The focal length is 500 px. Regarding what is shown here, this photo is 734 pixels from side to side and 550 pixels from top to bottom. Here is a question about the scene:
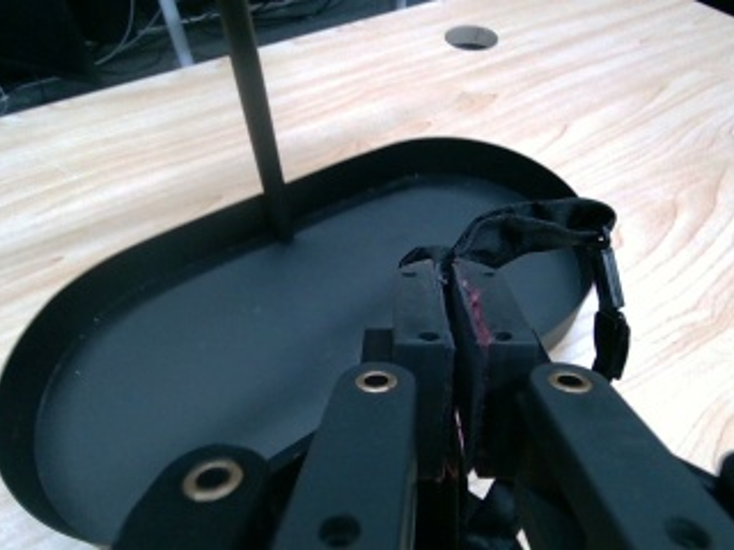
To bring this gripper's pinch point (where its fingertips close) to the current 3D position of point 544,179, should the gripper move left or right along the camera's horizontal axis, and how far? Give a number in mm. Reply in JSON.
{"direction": "right", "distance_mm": 91}

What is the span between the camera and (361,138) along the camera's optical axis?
14.34 inches

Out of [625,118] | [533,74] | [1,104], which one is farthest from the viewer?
[1,104]

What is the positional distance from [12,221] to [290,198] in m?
0.18

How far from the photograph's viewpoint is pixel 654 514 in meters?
0.05

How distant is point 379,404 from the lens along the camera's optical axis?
0.07 metres

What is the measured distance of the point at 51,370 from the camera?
0.811ft

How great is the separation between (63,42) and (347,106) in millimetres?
1239

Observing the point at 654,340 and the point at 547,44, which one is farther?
the point at 547,44

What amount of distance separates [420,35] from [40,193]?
339 millimetres

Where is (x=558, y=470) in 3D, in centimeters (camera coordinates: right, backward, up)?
(2.3, -5.9, -2.4)

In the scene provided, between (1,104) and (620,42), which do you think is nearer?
(620,42)

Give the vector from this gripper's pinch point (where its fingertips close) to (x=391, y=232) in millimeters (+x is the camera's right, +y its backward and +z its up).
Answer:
(-1, -187, 33)

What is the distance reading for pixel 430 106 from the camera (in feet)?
1.27

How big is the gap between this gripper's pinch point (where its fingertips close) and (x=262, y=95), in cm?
15.3

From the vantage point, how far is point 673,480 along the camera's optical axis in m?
0.05

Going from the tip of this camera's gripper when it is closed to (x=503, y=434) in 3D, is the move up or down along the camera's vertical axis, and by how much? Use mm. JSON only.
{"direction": "down", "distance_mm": 18}

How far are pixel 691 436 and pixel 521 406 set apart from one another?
197 millimetres

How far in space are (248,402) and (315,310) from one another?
58 millimetres

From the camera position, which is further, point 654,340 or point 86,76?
point 86,76

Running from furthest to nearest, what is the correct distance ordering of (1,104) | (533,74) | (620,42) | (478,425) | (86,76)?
(1,104), (86,76), (620,42), (533,74), (478,425)

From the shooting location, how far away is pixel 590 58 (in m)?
0.43

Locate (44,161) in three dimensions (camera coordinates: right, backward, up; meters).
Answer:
(-0.224, -0.358, 0.079)

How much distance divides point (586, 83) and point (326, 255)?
277 mm

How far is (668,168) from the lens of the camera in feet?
1.09

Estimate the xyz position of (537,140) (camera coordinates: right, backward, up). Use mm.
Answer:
(125, -356, 98)

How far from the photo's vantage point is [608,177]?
329 mm
